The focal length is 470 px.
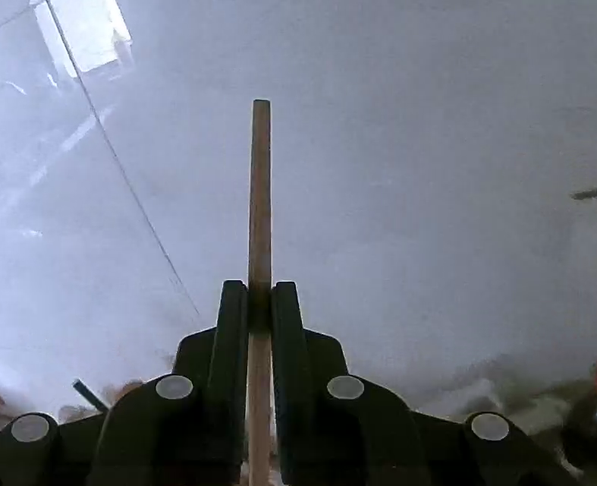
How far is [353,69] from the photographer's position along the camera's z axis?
0.205 m

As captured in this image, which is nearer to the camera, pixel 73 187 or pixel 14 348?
pixel 73 187

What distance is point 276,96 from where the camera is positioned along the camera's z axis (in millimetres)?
219

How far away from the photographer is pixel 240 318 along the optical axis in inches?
4.06

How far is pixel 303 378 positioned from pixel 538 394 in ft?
1.098

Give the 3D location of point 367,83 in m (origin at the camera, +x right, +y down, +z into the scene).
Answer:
(0.033, -0.073, 0.208)

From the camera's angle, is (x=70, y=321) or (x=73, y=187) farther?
(x=70, y=321)

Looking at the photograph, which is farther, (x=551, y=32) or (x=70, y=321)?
(x=70, y=321)

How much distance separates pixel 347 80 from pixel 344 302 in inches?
5.63

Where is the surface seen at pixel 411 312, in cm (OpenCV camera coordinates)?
(7.2, 4.6, 29.6)

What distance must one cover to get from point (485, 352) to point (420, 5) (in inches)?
9.30

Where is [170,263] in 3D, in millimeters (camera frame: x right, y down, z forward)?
(-83, 14, 299)

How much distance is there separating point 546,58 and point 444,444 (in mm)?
188

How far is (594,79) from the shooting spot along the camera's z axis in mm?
188

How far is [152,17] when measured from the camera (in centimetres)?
19.9

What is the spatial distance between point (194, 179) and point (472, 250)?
0.163m

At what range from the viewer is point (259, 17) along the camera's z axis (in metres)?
0.195

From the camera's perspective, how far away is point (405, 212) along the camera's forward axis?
9.85 inches

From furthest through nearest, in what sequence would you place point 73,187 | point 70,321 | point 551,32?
point 70,321 → point 73,187 → point 551,32

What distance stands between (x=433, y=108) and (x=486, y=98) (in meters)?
0.027

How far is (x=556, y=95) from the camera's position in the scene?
0.197m

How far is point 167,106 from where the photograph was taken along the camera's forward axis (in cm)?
23.0

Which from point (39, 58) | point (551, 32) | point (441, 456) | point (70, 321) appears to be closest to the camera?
point (441, 456)
